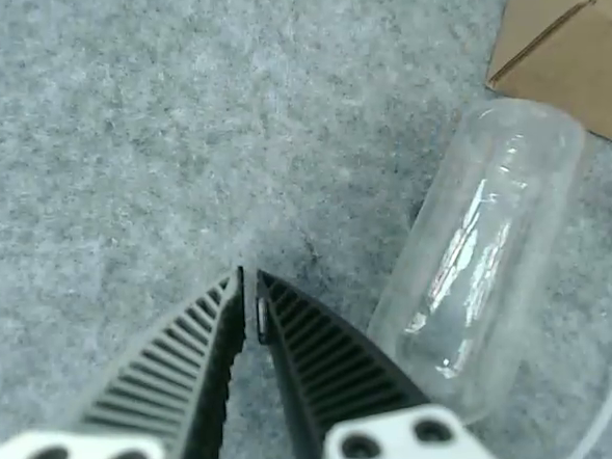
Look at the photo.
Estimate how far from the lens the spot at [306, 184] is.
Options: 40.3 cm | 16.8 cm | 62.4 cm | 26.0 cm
16.8 cm
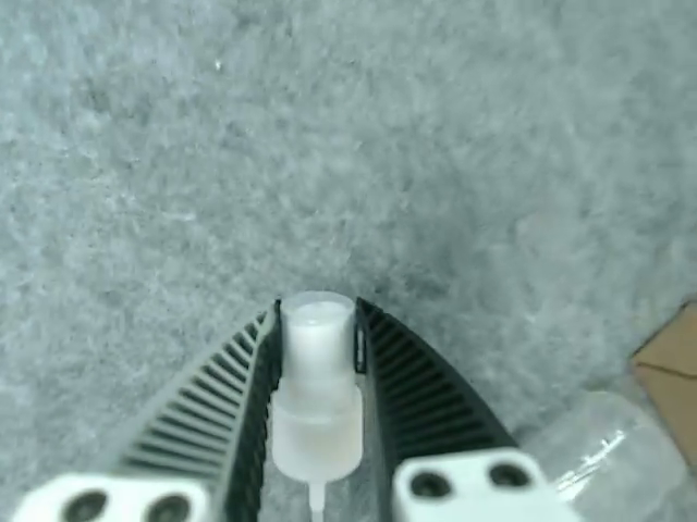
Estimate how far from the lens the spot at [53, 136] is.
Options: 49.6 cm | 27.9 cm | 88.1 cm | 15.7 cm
15.7 cm
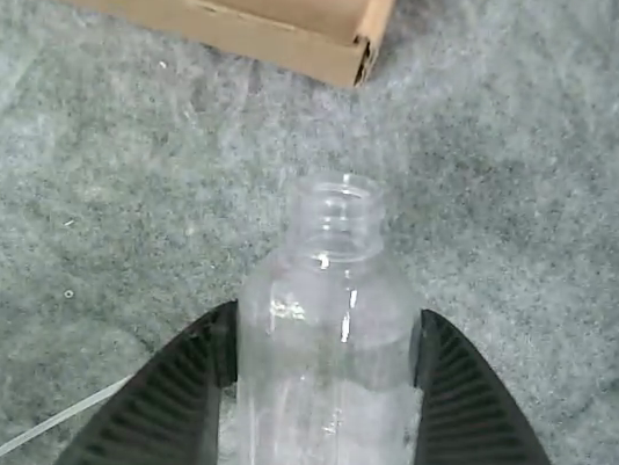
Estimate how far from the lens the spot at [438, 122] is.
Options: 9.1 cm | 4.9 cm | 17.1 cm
17.1 cm
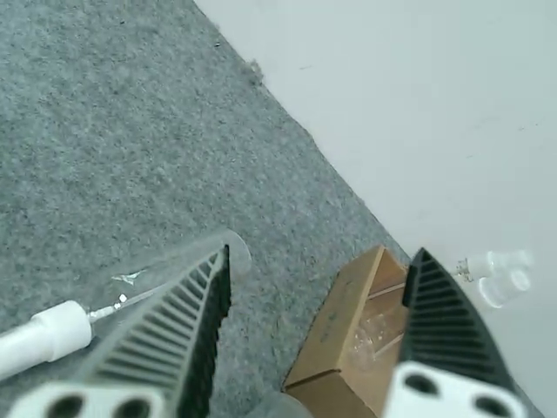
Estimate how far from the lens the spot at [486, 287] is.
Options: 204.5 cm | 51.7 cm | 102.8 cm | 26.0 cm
26.0 cm
